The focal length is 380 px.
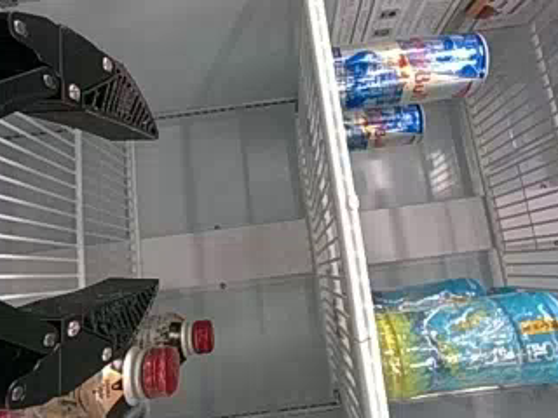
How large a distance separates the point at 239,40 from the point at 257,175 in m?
0.237

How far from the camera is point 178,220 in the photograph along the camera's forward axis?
623 mm

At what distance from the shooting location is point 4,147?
62.1 centimetres

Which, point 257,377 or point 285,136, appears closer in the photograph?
point 257,377

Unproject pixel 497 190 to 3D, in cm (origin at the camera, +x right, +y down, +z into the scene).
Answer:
(33.8, -2.8, 57.7)

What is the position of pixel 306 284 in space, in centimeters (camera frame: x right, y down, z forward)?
(4.3, 12.0, 59.8)

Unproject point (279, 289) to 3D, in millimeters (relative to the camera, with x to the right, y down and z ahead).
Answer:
(1, 128, 598)

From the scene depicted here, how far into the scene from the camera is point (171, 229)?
2.034ft

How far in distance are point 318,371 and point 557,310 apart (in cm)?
37.6

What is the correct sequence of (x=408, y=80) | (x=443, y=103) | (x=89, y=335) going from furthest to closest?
(x=443, y=103) → (x=408, y=80) → (x=89, y=335)

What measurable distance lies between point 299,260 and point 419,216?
0.652 ft

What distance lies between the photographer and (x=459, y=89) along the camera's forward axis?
0.312 meters

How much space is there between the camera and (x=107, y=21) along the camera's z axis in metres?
0.382

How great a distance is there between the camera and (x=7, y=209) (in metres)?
0.612

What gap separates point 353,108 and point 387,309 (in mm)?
212

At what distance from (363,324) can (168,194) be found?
0.466 m

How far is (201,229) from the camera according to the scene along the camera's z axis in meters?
0.620

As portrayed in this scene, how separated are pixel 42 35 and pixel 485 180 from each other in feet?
2.000

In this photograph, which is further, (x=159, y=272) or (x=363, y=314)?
(x=159, y=272)

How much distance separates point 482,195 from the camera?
58.6 cm

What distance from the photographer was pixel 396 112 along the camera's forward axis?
1.452 ft

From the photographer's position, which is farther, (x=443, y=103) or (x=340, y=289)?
(x=443, y=103)

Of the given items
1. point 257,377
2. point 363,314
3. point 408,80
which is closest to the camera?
point 363,314
